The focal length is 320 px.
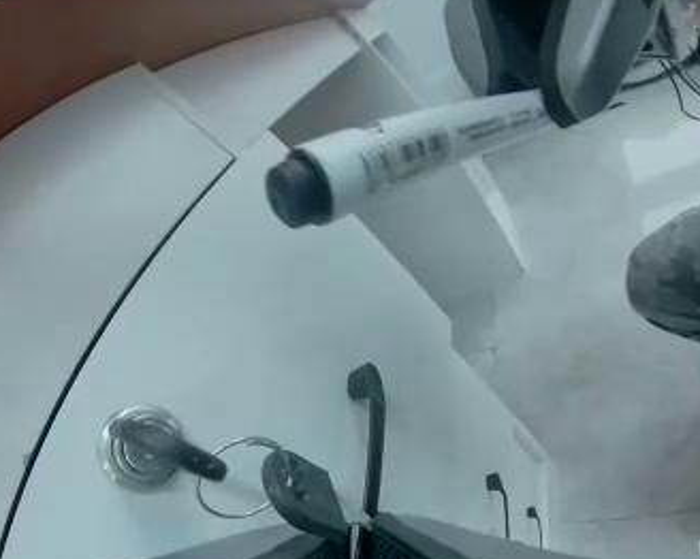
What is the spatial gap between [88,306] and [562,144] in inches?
55.86

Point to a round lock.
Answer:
(133, 442)

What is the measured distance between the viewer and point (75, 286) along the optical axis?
0.09 metres

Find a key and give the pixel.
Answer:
(188, 464)

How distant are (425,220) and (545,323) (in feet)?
1.23

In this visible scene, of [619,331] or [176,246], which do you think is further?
[619,331]

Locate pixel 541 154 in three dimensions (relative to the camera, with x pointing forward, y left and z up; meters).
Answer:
(1.129, -0.711, 0.503)

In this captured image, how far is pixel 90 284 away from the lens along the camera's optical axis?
0.09m

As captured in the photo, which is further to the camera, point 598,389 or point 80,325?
point 598,389

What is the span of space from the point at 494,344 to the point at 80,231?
803mm

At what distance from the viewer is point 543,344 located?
2.111 feet

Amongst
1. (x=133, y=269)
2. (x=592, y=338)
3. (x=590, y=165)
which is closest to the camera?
(x=133, y=269)

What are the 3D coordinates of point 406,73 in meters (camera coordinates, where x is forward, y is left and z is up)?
(0.837, -0.146, 0.566)

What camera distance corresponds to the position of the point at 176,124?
0.15 meters

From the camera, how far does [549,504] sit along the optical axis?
0.37 m

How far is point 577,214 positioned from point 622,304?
35.3 cm

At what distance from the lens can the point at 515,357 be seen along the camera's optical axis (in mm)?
672

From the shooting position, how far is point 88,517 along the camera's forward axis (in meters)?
0.06

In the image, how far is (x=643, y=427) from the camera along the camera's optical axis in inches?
15.38
